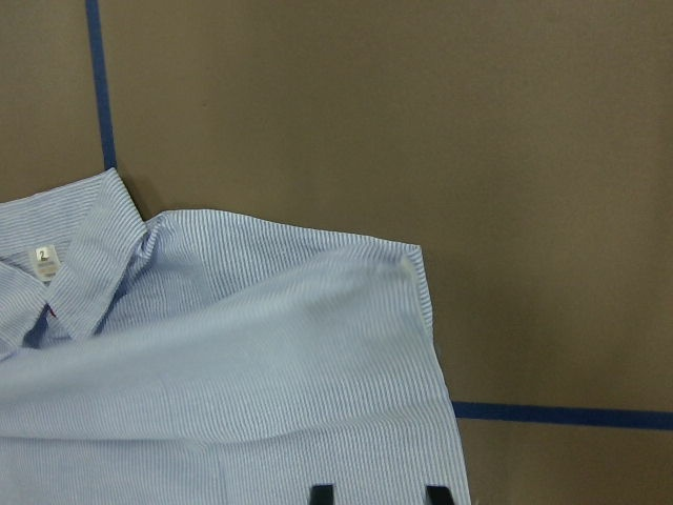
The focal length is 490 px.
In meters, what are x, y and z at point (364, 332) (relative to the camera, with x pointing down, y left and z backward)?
(0.047, -0.015, -0.276)

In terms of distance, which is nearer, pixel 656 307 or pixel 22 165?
pixel 656 307

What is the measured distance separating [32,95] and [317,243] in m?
0.226

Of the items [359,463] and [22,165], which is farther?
[22,165]

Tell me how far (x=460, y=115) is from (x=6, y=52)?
0.309 m

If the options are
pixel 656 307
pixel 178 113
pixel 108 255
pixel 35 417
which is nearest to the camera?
pixel 656 307

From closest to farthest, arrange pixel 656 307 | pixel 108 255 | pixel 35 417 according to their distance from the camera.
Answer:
pixel 656 307, pixel 108 255, pixel 35 417

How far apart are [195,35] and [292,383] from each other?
0.712 ft

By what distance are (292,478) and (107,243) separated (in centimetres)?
19.2

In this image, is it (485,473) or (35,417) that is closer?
(485,473)

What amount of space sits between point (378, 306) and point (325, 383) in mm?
56

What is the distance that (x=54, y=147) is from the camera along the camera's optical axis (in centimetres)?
33.0

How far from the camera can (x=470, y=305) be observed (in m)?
0.266

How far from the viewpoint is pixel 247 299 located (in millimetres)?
292

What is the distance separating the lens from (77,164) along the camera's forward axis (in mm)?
326

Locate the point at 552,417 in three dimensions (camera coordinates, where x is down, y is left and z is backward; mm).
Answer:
(89, -116, -261)

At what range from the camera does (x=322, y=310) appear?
0.280 meters

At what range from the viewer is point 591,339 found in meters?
0.251

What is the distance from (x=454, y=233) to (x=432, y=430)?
0.358ft

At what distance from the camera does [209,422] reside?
31.0 centimetres

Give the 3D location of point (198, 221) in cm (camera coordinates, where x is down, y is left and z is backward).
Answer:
(-1.8, 8.6, -30.1)

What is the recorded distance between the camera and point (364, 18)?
0.264 m

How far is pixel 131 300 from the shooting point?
1.056 ft
